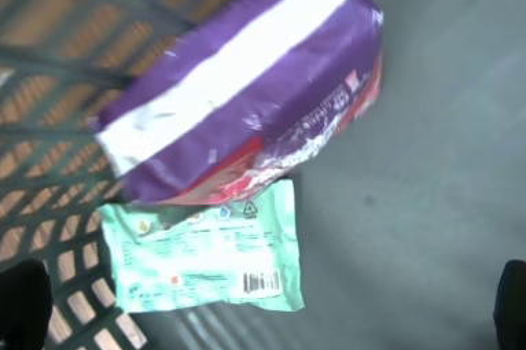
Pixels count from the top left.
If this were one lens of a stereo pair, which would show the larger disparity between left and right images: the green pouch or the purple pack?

the purple pack

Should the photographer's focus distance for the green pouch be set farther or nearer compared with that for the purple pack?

farther

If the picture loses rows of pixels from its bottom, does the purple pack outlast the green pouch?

yes

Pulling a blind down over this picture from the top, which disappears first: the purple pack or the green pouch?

the purple pack

